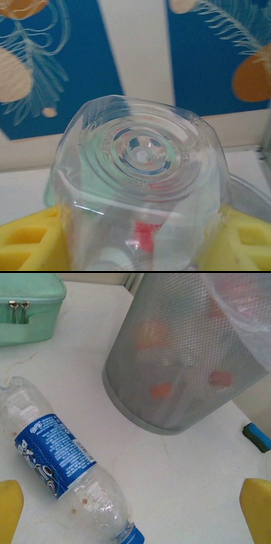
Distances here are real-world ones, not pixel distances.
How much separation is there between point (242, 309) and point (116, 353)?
7.48 inches

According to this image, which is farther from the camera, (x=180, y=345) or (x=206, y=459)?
(x=206, y=459)

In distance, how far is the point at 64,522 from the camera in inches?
9.56

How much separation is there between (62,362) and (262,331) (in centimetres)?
30.1

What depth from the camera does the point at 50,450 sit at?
22.1 cm

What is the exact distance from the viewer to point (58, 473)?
21.5 centimetres

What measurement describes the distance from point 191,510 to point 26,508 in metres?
0.229

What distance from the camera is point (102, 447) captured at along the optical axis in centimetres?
32.3

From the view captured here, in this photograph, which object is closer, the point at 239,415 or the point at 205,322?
the point at 205,322

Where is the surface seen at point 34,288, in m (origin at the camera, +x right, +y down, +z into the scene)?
(-0.149, -0.177, 0.319)

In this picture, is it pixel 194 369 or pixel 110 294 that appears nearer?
pixel 194 369

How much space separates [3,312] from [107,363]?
170 millimetres

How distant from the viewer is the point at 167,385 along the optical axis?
0.304m

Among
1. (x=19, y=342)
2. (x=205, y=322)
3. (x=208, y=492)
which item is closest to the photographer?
(x=205, y=322)

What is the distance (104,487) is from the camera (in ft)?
0.775

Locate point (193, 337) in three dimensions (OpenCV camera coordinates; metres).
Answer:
(0.063, -0.078, 0.245)

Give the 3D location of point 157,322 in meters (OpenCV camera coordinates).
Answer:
(0.026, -0.102, 0.264)

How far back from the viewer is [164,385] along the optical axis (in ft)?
1.003

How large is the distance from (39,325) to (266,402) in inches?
23.09

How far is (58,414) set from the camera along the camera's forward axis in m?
0.320

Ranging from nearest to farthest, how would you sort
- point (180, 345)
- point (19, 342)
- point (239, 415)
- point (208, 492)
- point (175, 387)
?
point (180, 345)
point (175, 387)
point (19, 342)
point (208, 492)
point (239, 415)

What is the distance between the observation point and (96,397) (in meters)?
0.374

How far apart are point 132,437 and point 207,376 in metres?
0.157
